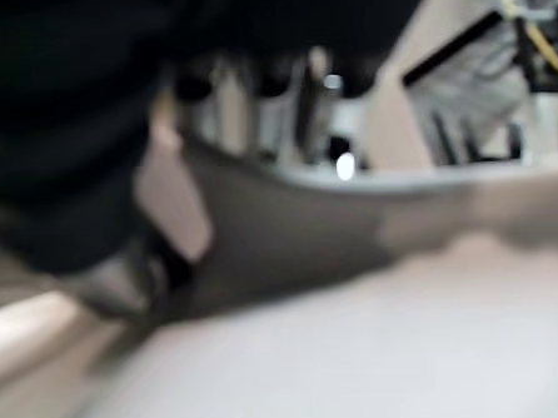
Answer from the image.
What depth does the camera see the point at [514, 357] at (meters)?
The camera is 0.082m from the point at [514, 357].

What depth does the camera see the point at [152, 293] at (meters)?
The camera is 0.108m from the point at [152, 293].

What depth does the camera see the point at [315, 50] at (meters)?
The camera is 0.089m from the point at [315, 50].

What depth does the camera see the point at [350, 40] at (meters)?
The camera is 0.090m from the point at [350, 40].

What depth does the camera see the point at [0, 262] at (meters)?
The camera is 0.073m from the point at [0, 262].

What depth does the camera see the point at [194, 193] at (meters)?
The camera is 0.109m from the point at [194, 193].

